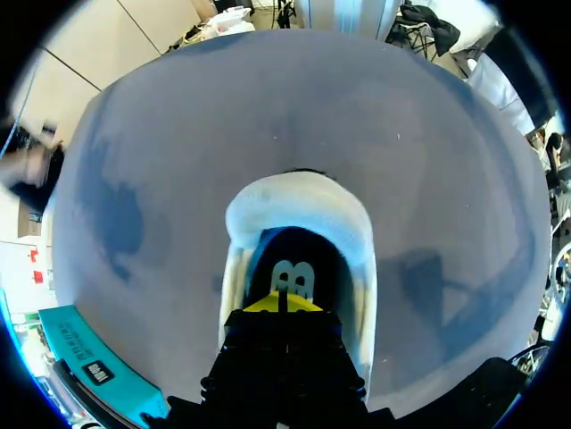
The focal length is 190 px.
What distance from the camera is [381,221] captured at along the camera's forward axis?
156mm

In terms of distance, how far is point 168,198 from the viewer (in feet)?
0.604

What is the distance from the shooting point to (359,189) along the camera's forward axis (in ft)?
0.530

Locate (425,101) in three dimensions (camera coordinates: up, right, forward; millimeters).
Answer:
(158, 190, 162)

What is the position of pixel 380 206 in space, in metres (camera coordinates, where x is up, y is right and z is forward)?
(0.011, 0.089, 0.158)

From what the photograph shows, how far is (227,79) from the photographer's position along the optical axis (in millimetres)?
196

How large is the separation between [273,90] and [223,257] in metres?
0.193

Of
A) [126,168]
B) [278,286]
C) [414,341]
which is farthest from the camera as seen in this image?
[126,168]

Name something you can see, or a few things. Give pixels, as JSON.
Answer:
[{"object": "insole", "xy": [290, 271]}, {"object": "shoe", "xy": [299, 208]}]

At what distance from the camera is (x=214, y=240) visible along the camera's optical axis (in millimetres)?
172

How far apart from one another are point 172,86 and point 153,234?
23.9 cm

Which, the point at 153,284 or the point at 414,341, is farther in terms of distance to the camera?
the point at 153,284

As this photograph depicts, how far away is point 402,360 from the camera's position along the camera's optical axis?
0.133 meters

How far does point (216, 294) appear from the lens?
166mm

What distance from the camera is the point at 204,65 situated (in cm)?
20.8

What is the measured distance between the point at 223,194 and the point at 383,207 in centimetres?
15.2

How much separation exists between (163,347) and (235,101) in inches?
12.77
